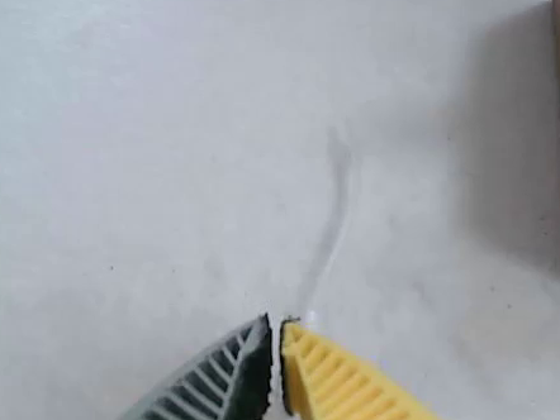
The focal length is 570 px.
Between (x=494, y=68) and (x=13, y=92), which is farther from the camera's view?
(x=13, y=92)

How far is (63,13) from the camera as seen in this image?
0.369 meters

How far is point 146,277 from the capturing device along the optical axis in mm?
236

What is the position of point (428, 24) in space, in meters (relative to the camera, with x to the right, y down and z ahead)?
(0.074, -0.093, 0.285)

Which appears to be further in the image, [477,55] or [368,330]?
[477,55]

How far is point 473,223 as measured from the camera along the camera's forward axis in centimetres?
21.5

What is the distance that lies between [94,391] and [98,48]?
20.7 centimetres

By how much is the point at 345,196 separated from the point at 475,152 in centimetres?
5.7

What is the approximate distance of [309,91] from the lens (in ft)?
0.912

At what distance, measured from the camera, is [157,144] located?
0.281 metres

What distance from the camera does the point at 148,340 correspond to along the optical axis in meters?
0.218

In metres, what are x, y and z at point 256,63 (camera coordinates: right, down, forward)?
(-0.012, -0.076, 0.299)

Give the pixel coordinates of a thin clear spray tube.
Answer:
(337, 225)

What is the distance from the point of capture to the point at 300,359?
11.5 centimetres

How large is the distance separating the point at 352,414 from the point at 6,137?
0.901 feet

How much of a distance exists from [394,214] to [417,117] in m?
0.053

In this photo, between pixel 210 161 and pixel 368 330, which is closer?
pixel 368 330

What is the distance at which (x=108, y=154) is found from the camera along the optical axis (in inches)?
11.23
